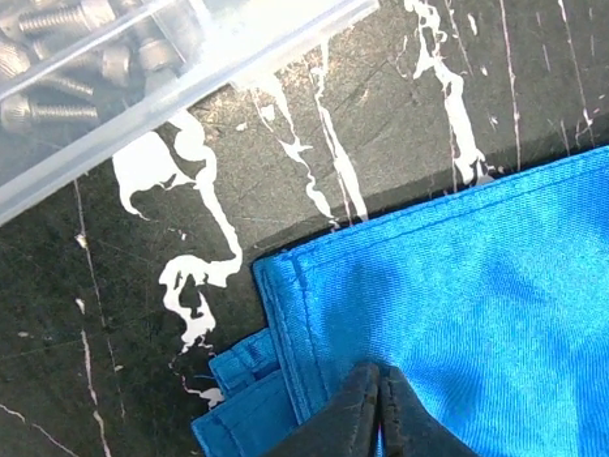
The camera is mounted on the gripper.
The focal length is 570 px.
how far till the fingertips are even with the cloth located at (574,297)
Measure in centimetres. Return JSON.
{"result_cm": 3.2}

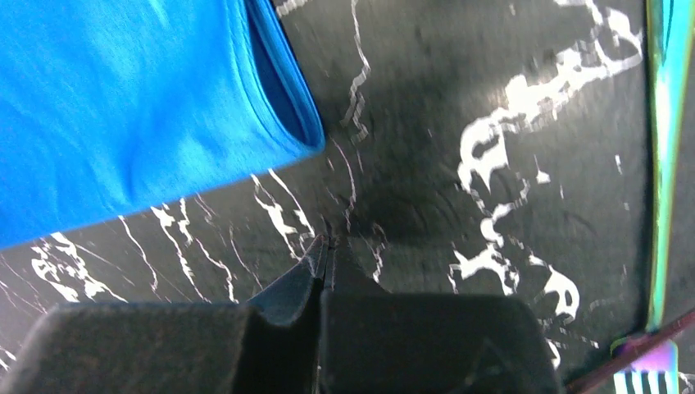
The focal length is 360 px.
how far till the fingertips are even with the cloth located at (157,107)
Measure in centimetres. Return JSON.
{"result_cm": 3.5}

